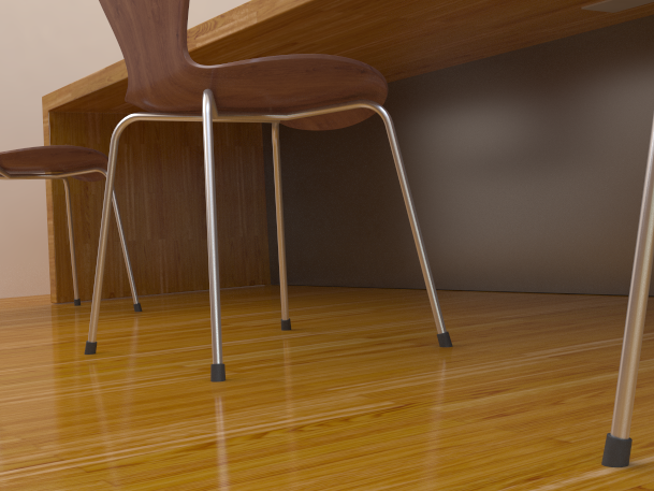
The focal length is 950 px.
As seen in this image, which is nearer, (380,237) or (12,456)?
(12,456)

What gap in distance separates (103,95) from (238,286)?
0.85 meters

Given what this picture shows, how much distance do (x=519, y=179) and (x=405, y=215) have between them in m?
0.41

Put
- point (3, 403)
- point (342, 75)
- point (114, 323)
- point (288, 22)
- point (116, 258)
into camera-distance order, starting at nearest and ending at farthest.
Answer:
point (3, 403), point (342, 75), point (288, 22), point (114, 323), point (116, 258)

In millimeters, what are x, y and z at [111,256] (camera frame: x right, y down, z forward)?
(-641, 32, 2807)

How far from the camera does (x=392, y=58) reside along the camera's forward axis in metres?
2.20

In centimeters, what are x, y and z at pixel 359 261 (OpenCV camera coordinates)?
(9, 4, 273)

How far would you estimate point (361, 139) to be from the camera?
2688mm

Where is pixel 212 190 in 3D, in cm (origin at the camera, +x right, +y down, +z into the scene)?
(-14, -7, 117)

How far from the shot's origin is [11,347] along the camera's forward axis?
1.61 metres

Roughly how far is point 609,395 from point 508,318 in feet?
2.47

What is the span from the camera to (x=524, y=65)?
2.18m

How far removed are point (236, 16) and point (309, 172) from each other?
113 centimetres

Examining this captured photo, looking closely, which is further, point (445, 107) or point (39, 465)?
point (445, 107)

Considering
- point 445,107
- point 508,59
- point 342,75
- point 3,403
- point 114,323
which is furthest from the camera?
point 445,107

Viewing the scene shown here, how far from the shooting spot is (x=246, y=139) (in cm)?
308

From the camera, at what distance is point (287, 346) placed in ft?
4.70

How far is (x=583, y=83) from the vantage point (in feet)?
6.73

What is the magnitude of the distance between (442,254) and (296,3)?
986 millimetres

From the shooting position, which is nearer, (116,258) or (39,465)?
(39,465)

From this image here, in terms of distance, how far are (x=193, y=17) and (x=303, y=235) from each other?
1.17 meters

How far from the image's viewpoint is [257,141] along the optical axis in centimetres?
311

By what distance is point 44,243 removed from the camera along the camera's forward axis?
3.28 meters
